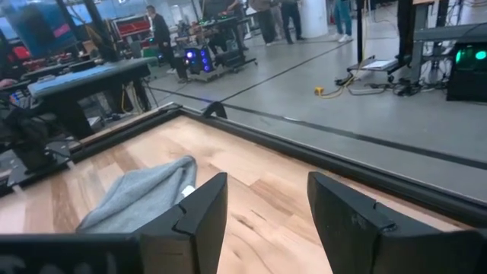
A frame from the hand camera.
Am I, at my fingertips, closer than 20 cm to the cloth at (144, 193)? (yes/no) no
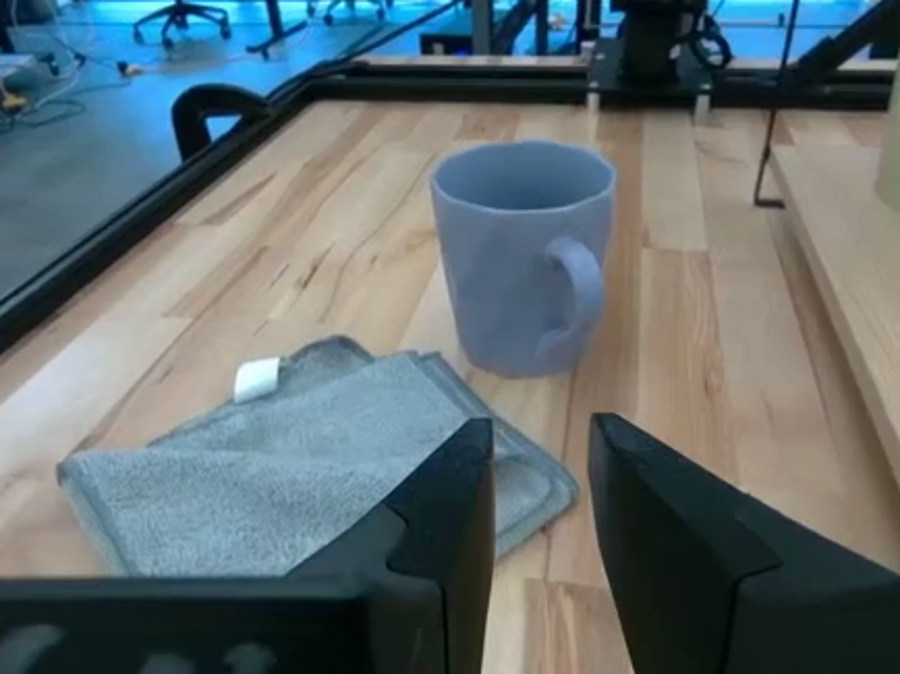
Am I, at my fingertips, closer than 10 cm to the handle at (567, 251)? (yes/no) no
